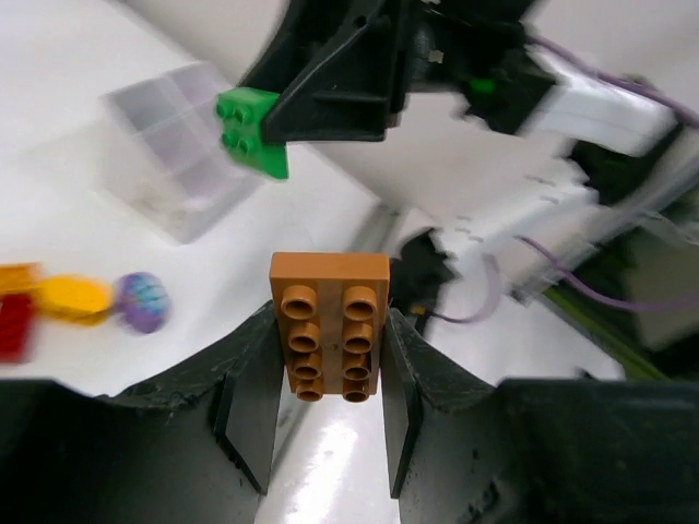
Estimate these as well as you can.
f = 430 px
[request] Can you tell how far the spot at column 82, row 346 is from the camera? (in millimetres) Roughly is fine. Answer in a sentence.
[reply] The spot at column 82, row 346 sits about 425 mm away.
[request] The spot at column 78, row 350 vs the spot at column 218, row 474: how much deeper into the scene is the first? (in millimetres) Roughly is fine. Tell me briefly.
[reply] About 349 mm further away.
[request] Is the spot at column 517, row 92 less than 500 mm from the camera? Answer yes or no.
[reply] yes
[request] Which lies at the greater depth: the spot at column 546, row 278 or the spot at column 628, row 199? Answer in a sentence.
[reply] The spot at column 546, row 278 is the farther one.
[request] From the spot at column 546, row 278, how far is the spot at column 218, row 474? (in millimetres) Roughly is fine. Tell me briefly.
[reply] roughly 907 mm
[request] Camera-to-spot at column 588, row 376 range? (in millimetres) Roughly is fine. Answer in a sentence.
[reply] It's 877 mm away.
